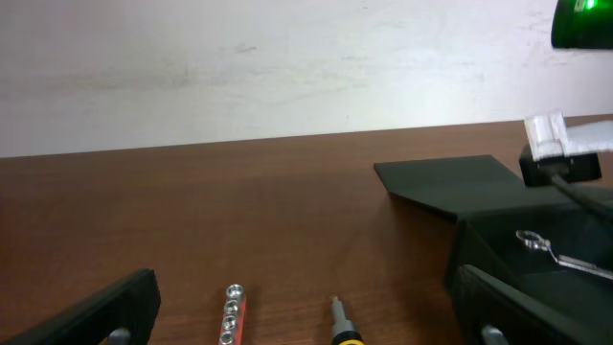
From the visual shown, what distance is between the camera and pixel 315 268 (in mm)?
327

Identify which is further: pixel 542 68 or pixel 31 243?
pixel 542 68

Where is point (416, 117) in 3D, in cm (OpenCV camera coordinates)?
(22.9, -11.8, 65.2)

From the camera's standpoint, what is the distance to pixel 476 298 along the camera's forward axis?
83 millimetres

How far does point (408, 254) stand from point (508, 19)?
0.515m

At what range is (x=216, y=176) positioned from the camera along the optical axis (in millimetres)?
500

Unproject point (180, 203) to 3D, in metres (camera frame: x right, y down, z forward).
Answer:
(-0.177, 0.042, 0.435)

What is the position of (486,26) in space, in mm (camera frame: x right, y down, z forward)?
(335, -276, 577)

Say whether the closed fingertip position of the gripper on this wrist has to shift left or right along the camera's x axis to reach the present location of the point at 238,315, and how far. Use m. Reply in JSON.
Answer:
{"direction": "left", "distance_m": 0.055}

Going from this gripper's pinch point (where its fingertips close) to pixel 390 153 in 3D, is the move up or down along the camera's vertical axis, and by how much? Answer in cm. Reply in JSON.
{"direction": "up", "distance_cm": 6.9}

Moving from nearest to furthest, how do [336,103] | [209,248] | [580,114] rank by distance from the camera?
[209,248] → [336,103] → [580,114]

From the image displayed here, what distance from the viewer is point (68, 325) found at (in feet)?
0.201

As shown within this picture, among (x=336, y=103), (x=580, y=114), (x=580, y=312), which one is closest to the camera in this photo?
(x=580, y=312)

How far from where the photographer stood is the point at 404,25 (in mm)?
561

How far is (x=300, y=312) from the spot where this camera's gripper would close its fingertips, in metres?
0.208

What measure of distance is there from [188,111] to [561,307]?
0.599 meters

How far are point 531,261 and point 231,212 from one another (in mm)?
341

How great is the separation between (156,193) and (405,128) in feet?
1.610

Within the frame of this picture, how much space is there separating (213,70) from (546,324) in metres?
0.586

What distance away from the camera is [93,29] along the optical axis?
0.506 metres

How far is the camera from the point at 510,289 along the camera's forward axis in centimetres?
7.4

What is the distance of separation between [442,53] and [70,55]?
2.171ft

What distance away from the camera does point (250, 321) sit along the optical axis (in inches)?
10.80

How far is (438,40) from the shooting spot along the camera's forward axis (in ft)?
1.903

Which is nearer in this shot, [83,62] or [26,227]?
[26,227]

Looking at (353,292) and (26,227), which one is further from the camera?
(26,227)

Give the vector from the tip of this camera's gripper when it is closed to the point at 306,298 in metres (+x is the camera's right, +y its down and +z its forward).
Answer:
(0.001, 0.085, 0.199)
